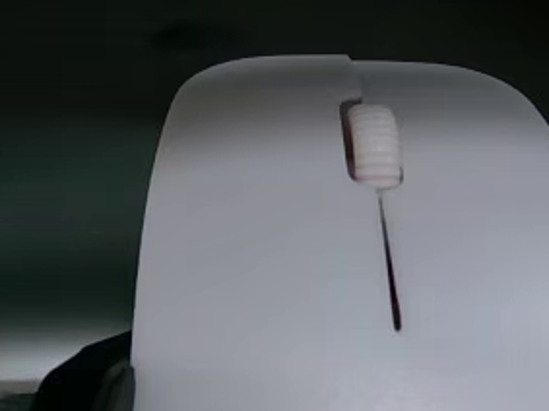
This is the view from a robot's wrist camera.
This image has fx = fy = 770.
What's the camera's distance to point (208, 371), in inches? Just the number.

3.2

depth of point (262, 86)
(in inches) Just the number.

4.4

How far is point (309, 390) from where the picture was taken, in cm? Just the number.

8.0

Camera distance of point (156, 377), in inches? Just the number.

3.2

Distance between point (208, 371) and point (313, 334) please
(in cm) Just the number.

1.2

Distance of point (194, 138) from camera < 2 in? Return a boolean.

False

